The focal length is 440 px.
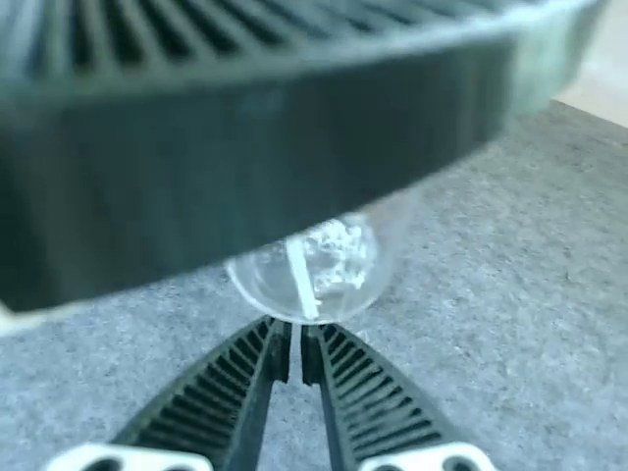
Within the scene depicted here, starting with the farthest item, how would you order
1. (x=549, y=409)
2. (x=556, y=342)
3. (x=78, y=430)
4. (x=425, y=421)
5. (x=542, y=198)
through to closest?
(x=542, y=198) > (x=556, y=342) > (x=549, y=409) > (x=78, y=430) > (x=425, y=421)

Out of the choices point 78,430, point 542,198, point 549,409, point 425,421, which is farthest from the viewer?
point 542,198

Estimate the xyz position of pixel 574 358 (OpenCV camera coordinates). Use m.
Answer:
(0.126, 0.062, 0.225)

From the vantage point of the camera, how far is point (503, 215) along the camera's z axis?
29.6 centimetres

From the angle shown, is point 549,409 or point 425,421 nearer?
point 425,421

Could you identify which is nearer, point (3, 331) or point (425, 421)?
point (425, 421)

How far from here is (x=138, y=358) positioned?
20.8 cm

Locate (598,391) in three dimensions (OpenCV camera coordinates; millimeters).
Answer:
(131, 75, 213)

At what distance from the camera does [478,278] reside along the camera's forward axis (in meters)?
0.26

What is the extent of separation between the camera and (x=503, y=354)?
0.732 ft

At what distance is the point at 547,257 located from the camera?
0.893 feet

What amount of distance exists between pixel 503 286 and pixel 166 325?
0.18 metres

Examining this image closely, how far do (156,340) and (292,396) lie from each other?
0.238 ft

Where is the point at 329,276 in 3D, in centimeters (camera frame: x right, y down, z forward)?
(0.1, 1.2, 12.7)

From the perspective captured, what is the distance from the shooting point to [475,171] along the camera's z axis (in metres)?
0.33

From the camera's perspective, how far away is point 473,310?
0.24 m

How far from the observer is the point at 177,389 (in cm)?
9.0

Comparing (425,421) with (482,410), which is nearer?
(425,421)

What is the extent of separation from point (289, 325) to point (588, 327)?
0.19 m

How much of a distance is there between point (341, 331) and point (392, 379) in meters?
0.02

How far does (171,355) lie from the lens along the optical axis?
0.21 m

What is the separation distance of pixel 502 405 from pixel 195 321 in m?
0.15

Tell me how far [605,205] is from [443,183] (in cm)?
11.4
